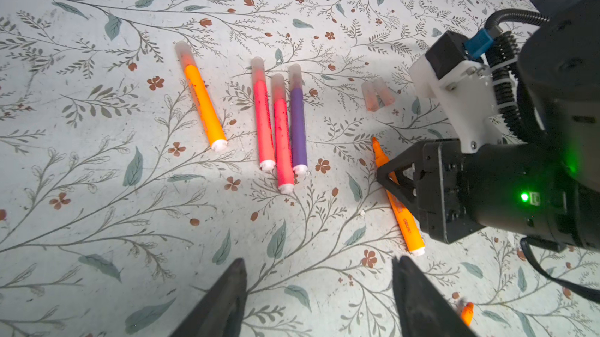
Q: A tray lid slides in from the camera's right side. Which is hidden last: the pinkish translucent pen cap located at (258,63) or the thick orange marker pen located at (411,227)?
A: the pinkish translucent pen cap
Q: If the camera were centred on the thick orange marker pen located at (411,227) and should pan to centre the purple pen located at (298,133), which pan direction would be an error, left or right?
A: right
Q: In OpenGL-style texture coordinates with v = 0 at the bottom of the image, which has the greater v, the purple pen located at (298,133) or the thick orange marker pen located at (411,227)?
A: the purple pen
